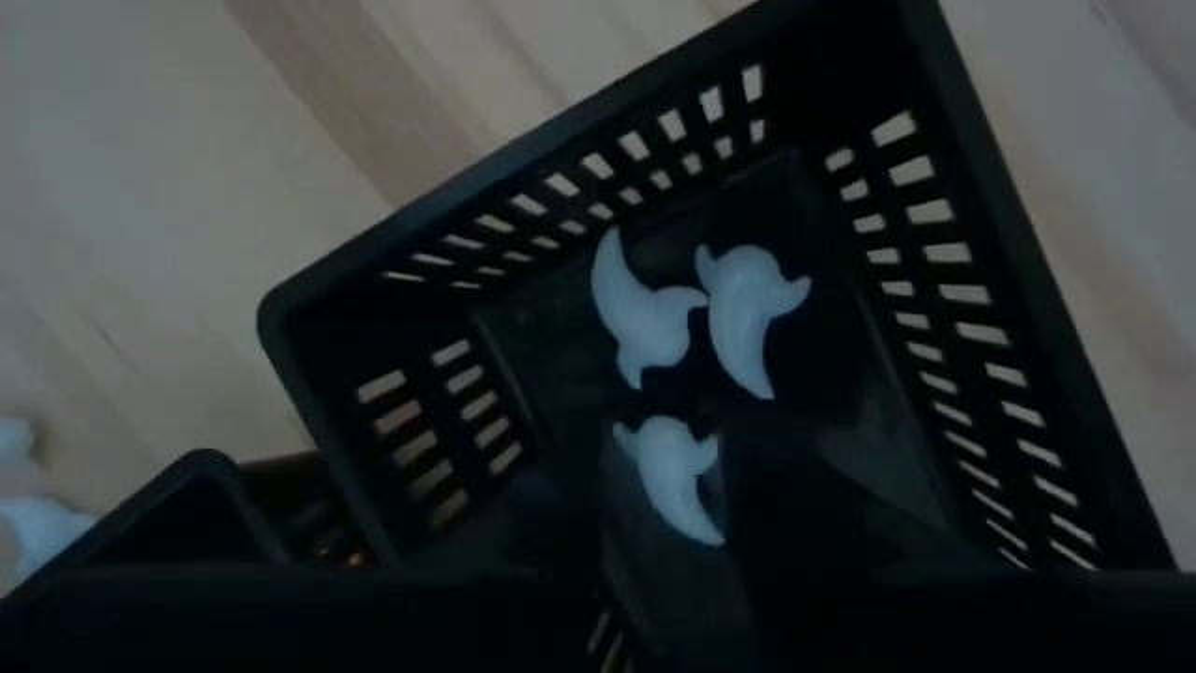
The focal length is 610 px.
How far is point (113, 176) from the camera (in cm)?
17.0
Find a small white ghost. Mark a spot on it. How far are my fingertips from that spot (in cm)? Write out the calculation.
Where the fingertips would meet: pixel (660, 442), depth ~ 10.9 cm
Small white ghost: pixel (754, 296), depth ~ 12.5 cm
Ahead = object depth - fingertip depth = 12.5 - 10.9 = 1.6 cm
Right of the fingertips ~ 2.1 cm
Down from the fingertips ~ -2.7 cm
Total distance = sqrt(ahead**2 + right**2 + down**2) = sqrt(1.6**2 + 2.1**2 + (-2.7)**2) = 3.8 cm
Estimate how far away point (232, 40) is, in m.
0.156
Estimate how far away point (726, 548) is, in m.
0.147
